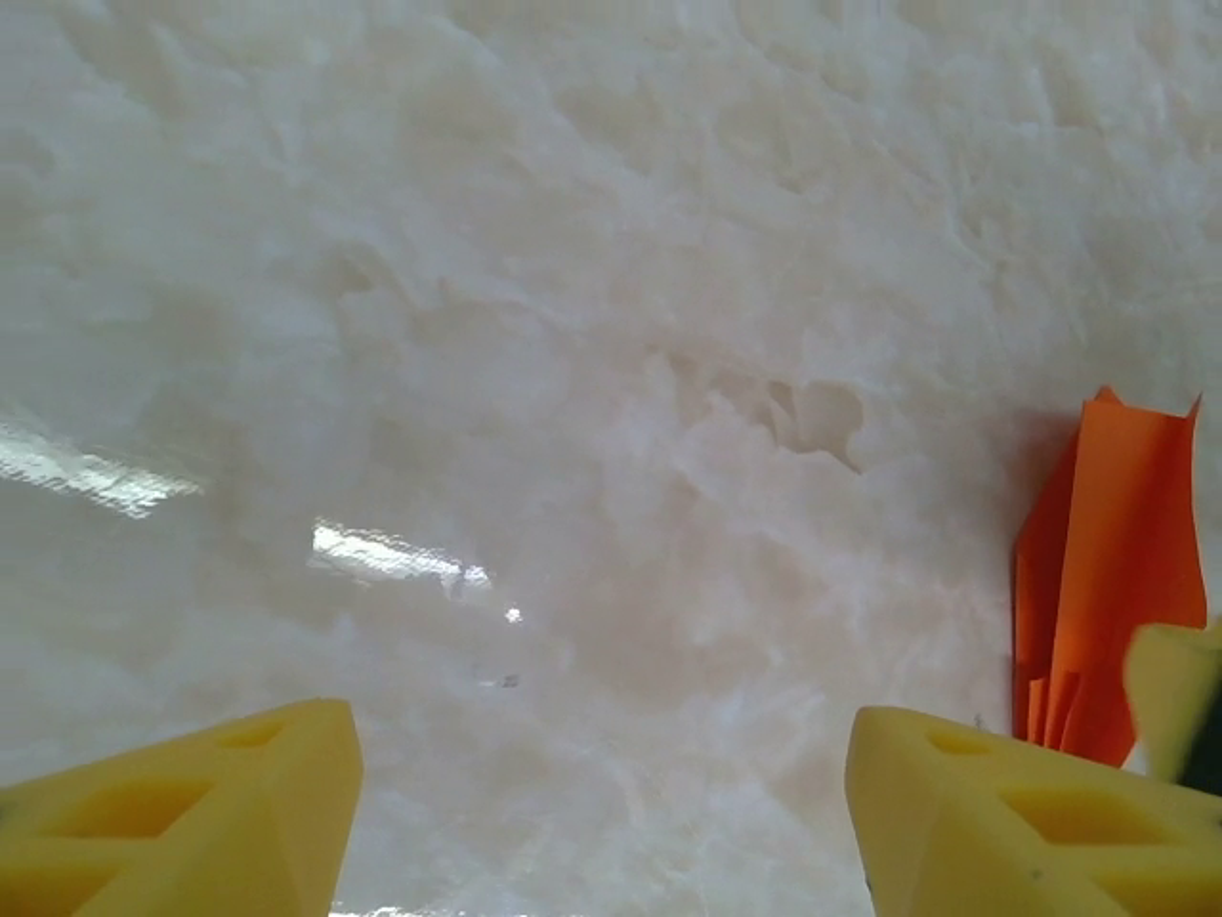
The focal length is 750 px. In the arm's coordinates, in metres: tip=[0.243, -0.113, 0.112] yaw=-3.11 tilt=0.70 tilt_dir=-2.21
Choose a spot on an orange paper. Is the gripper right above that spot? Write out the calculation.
Orange paper: pixel (1104, 553)
Where the gripper would land: (405, 629)
Offset right in the picture ≈ 0.231 m
Offset up in the picture ≈ 0.018 m
Picture right, in the arm's axes = (cos(yaw), sin(yaw)) = (cos(-3.11), sin(-3.11)) = (-1.000, -0.032)
Picture up, in the arm's axes = (-sin(yaw), cos(yaw)) = (0.032, -1.000)
Move = offset right · picture right + offset up · picture up = 0.231 · (-1.000, -0.032) + 0.018 · (0.032, -1.000) = (-0.230, -0.025) m
New position = tip + move = (0.243, -0.113) + (-0.230, -0.025) = (0.013, -0.138) m
Length of the move = √((-0.230)² + (-0.025)²) = 0.231 m
Lined up (within 0.02 m)? 0.231 ≥ 0.02, so no
